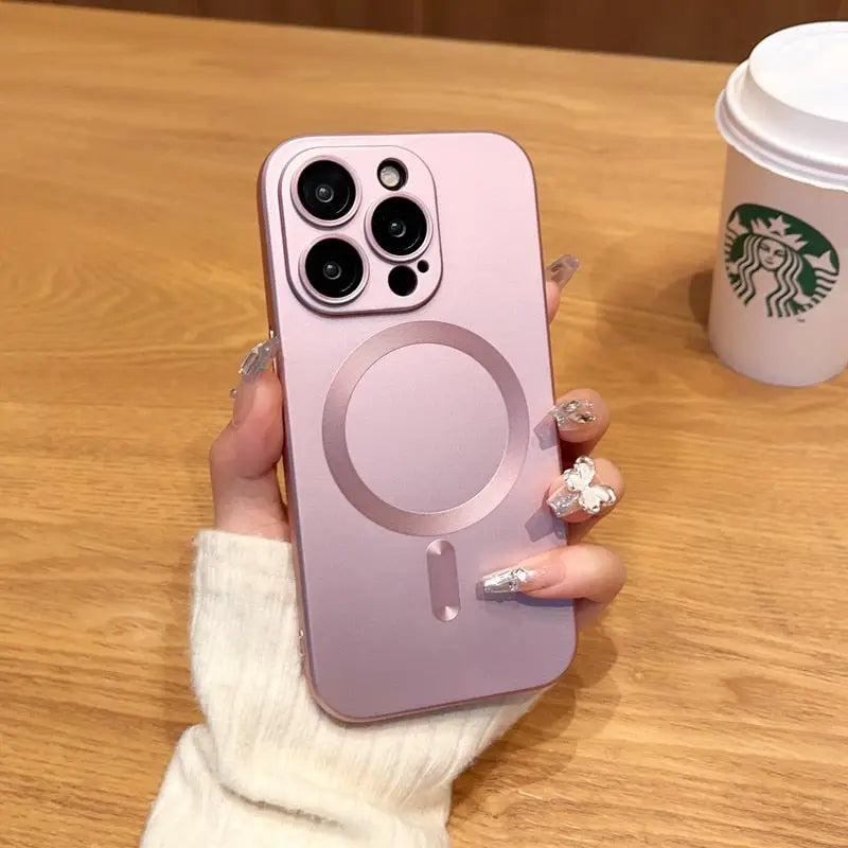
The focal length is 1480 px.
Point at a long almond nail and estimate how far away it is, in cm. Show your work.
Position in the image: (510, 582)
Opposite edges: (480, 588), (542, 575)
Apparent span = √((542 − 480)² + (588 − 575)²) = 63 px
Physical span ≈ 1.6 cm
Distance = focal length × physical span ÷ apparent span = 1480 × 1.6 ÷ 63 = 37.6 cm
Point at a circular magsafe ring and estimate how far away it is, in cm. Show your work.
Position in the image: (340, 431)
Opposite edges: (419, 535), (429, 321)
Apparent span = √((429 − 419)² + (535 − 321)²) = 214 px
Physical span ≈ 5.5 cm
Distance = focal length × physical span ÷ apparent span = 1480 × 5.5 ÷ 214 = 38.0 cm
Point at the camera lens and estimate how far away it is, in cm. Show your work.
Position in the image: (334, 268)
Opposite edges: (320, 241), (348, 296)
Apparent span = √((348 − 320)² + (296 − 241)²) = 62 px
Physical span ≈ 1.6 cm
Distance = focal length × physical span ÷ apparent span = 1480 × 1.6 ÷ 62 = 38.2 cm
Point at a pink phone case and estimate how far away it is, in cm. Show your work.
Position in the image: (416, 429)
Opposite edges: (407, 137), (424, 709)
Apparent span = √((424 − 407)² + (709 − 137)²) = 572 px
Physical span ≈ 14.7 cm
Distance = focal length × physical span ÷ apparent span = 1480 × 14.7 ÷ 572 = 38.0 cm
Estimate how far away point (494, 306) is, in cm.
38.9
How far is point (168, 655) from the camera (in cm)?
40.8
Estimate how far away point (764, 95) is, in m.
0.424
